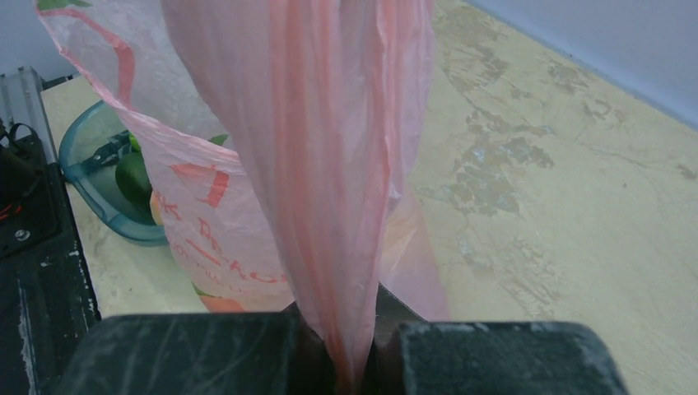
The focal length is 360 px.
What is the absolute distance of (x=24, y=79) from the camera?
1.978 ft

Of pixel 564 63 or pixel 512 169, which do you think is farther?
pixel 564 63

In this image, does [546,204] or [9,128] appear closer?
[546,204]

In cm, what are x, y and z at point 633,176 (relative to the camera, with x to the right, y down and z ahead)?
(32.9, -3.1, 41.8)

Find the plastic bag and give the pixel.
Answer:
[337, 164]

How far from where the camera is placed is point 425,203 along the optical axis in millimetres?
417

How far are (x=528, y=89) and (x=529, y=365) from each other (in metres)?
0.56

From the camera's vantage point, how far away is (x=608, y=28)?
1.653 feet

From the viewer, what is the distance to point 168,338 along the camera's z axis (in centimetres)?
3.2

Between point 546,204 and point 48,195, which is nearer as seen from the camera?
point 546,204

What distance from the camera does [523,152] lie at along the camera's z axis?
1.470 ft

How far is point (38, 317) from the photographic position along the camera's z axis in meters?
0.37

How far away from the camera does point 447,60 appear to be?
55.8cm

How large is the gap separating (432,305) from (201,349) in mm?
346

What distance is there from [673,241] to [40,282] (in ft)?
2.26

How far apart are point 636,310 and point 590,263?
0.06m

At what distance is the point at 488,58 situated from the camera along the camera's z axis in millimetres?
554

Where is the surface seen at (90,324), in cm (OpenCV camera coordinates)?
(-27.4, 12.6, 36.4)
